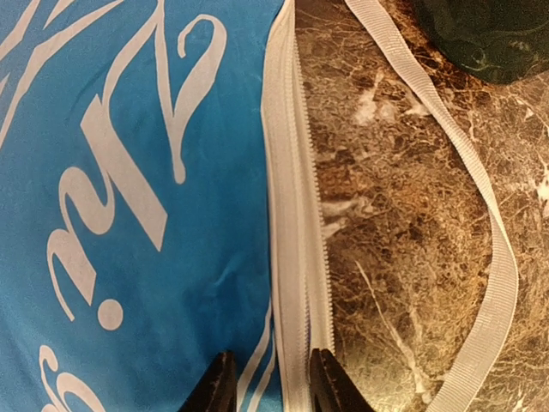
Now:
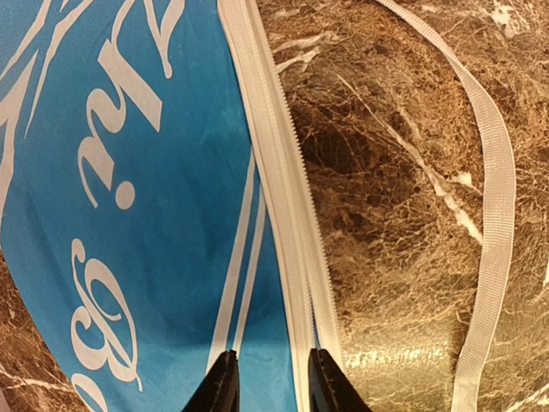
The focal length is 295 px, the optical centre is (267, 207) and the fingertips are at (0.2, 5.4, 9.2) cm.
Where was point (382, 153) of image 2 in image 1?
[376, 355]
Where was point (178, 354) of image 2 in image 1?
out of view
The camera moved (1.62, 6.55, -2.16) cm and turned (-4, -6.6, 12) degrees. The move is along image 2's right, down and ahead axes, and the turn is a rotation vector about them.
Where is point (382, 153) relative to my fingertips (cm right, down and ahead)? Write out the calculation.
Match in image 1: (376, 355)
Lens distortion: too large to triangulate
Estimated depth: about 12.3 cm
Right of the camera: about 5.1 cm
Down from the camera: about -2.4 cm
From the fingertips = (right, down, depth) - fingertips = (5.1, -2.4, 12.3) - (0.2, 5.4, 9.2) = (4.9, -7.8, 3.1) cm
Between the fingers? no
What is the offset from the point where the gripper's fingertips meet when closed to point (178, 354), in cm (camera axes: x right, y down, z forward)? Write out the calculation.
Match in image 1: out of view, so can't triangulate
Estimated depth: about 12.3 cm
Right of the camera: about -4.2 cm
Down from the camera: about 6.9 cm
From the fingertips = (right, down, depth) - fingertips = (-4.2, 6.9, 12.3) - (0.2, 5.4, 9.2) = (-4.4, 1.5, 3.1) cm
Between the fingers? no
